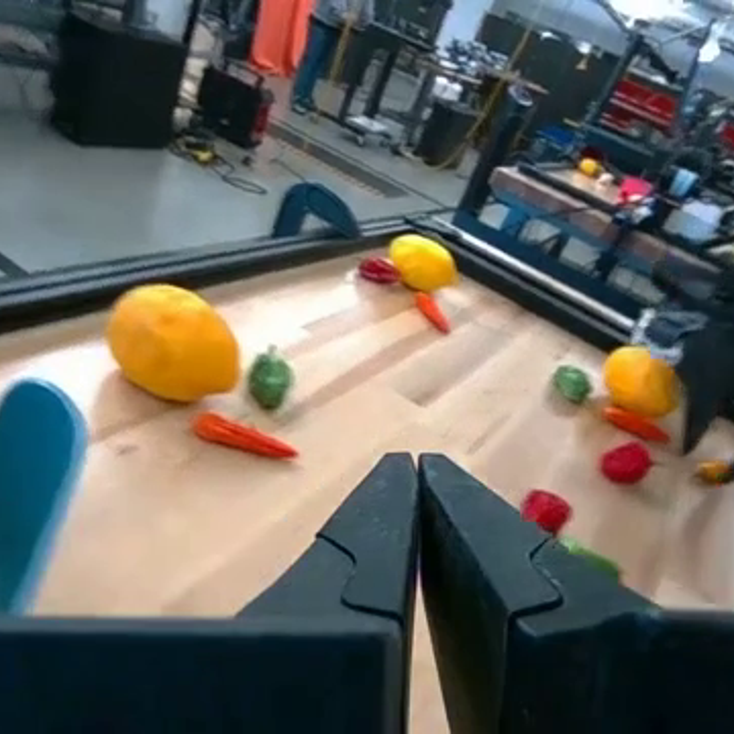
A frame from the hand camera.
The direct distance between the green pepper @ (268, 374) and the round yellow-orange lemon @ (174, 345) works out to 6.7 cm.
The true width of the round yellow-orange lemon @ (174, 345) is 6.5 cm.
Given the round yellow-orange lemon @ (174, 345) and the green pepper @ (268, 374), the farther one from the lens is the green pepper.
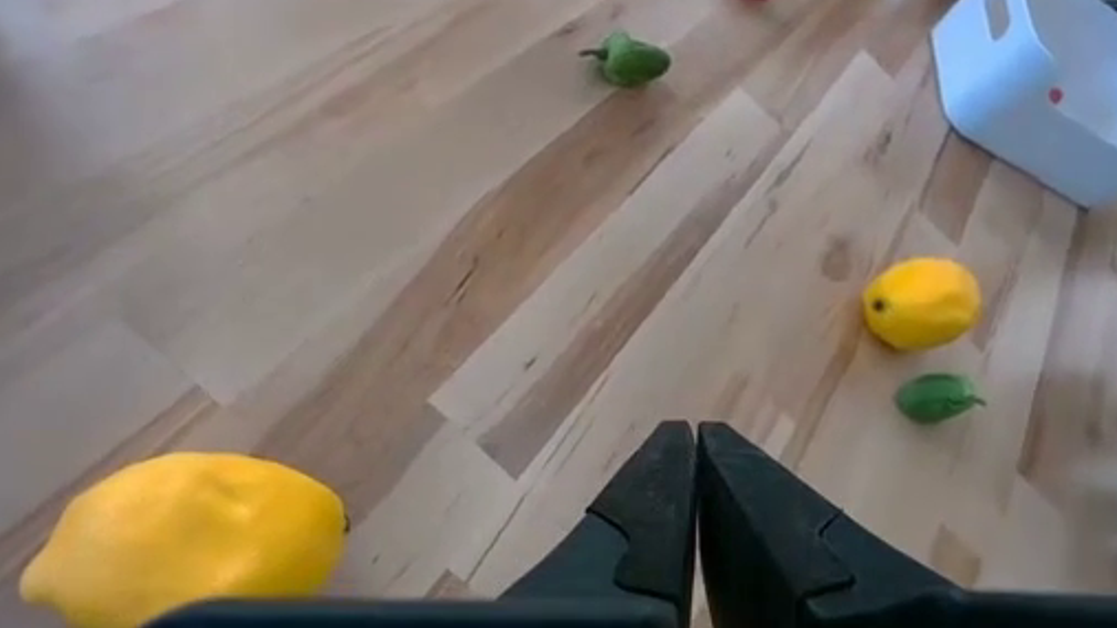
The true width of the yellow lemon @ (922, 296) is 5.7 cm.
